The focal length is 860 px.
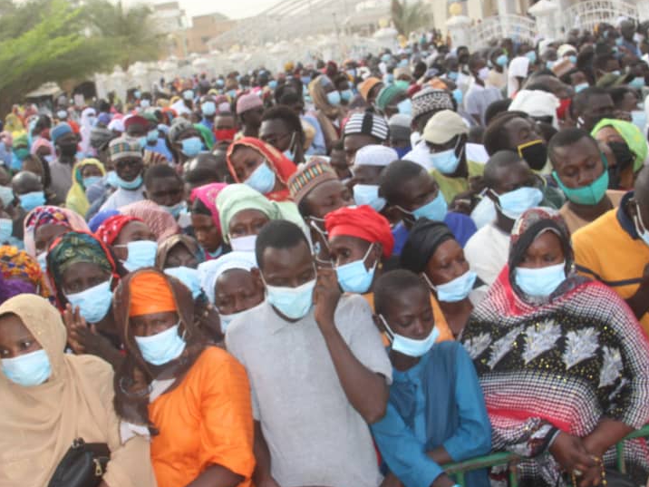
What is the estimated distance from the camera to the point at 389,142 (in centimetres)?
699

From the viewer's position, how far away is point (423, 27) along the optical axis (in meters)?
41.8

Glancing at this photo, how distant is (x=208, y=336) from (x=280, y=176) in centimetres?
180

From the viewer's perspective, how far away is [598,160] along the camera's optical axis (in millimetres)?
3974

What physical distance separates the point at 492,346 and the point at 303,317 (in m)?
0.68

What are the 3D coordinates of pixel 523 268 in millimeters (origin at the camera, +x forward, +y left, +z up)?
(2953, -678, -86)

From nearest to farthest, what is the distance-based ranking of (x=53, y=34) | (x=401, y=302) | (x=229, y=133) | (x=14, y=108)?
(x=401, y=302)
(x=229, y=133)
(x=14, y=108)
(x=53, y=34)

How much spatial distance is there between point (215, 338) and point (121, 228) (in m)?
0.94

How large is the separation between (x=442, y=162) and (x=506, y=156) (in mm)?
1356

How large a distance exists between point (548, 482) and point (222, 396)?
1.17m

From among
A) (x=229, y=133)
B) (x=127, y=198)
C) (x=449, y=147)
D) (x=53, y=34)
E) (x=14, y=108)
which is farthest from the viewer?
(x=53, y=34)

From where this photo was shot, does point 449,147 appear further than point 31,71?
No

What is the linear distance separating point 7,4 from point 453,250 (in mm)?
39431

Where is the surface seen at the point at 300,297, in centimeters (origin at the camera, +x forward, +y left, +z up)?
(301, 8, -19)

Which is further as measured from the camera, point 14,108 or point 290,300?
point 14,108

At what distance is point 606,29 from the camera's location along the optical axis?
16914 millimetres

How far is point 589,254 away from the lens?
3.31 metres

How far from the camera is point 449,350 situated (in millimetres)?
3000

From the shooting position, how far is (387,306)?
9.63ft

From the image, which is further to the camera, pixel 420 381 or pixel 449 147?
pixel 449 147

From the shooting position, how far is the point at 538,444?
294cm

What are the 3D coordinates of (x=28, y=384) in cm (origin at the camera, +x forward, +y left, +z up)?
(301, 103, -49)

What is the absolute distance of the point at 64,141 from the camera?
9275mm
